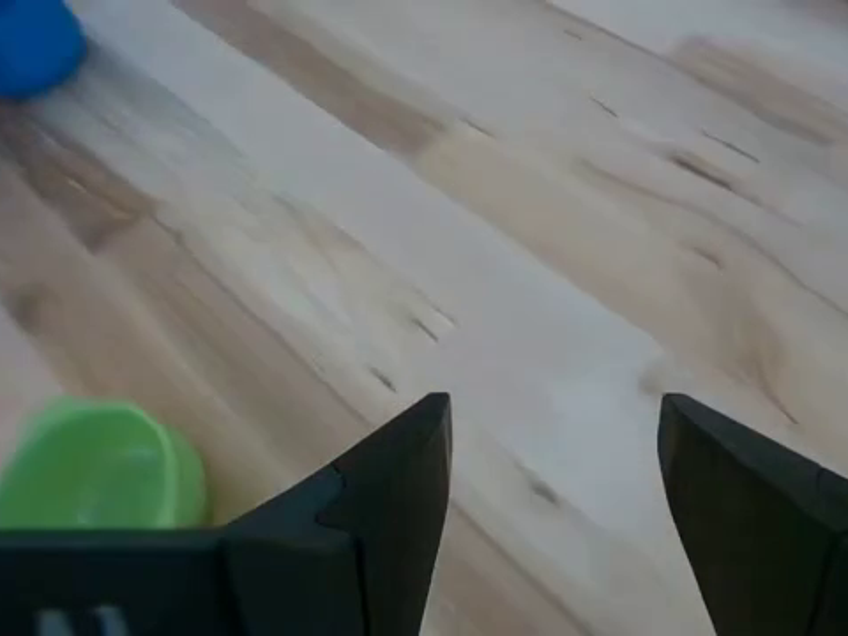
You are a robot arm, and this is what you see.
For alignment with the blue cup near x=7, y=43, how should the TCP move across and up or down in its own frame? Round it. Go 0.28 m to the left and 0.09 m up.
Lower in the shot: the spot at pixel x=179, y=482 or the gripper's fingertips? In the shot, the spot at pixel x=179, y=482 appears lower than the gripper's fingertips.
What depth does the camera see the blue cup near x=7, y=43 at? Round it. 0.31 m from the camera.
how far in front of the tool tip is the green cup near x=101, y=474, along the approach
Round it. The green cup near x=101, y=474 is 0.09 m ahead.
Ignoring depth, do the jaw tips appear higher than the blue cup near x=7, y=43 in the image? No.
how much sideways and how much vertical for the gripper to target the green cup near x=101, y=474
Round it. The move is 0.16 m to the left and 0.07 m down.
